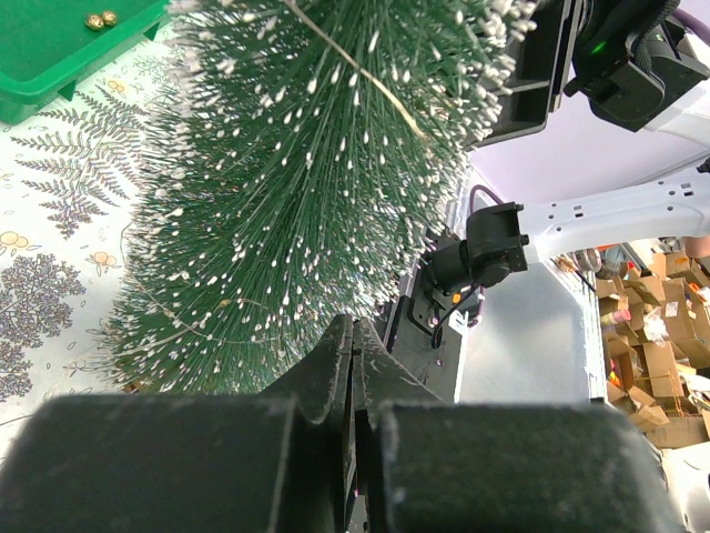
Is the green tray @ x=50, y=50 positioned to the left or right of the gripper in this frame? In this image, the green tray @ x=50, y=50 sits on the gripper's left.
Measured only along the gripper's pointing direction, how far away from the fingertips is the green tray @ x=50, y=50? Projected onto the approach axis, the distance from the fingertips to the green tray @ x=50, y=50 comes to 30.9 centimetres.
